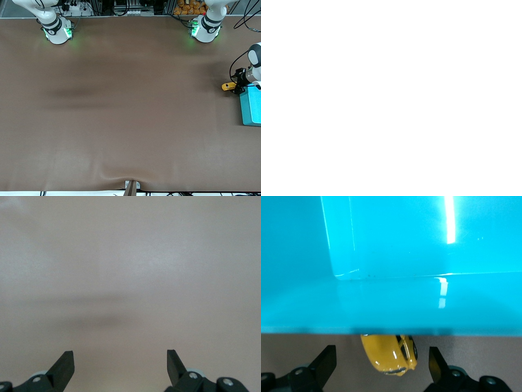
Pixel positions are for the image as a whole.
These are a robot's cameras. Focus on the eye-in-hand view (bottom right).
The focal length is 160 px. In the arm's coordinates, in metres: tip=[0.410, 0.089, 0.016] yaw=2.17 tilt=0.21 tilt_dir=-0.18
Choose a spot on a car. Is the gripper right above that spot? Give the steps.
Car: pixel (390, 354)
Going straight down, the gripper lands at: (382, 355)
Offset right in the image ≈ 0.009 m
Offset up in the image ≈ 0.006 m
Image right, in the arm's axes = (cos(yaw), sin(yaw)) = (cos(2.17), sin(2.17)) = (-0.564, 0.826)
Image up, in the arm's axes = (-sin(yaw), cos(yaw)) = (-0.826, -0.564)
Move = offset right × image right + offset up × image up = 0.009 × (-0.564, 0.826) + 0.006 × (-0.826, -0.564) = (-0.010, 0.004) m
Goal = tip + move = (0.410, 0.089) + (-0.010, 0.004) = (0.400, 0.093) m
Length of the move = √((-0.010)² + 0.004²) = 0.011 m
Lined up (within 0.02 m)? 0.011 < 0.02, so yes
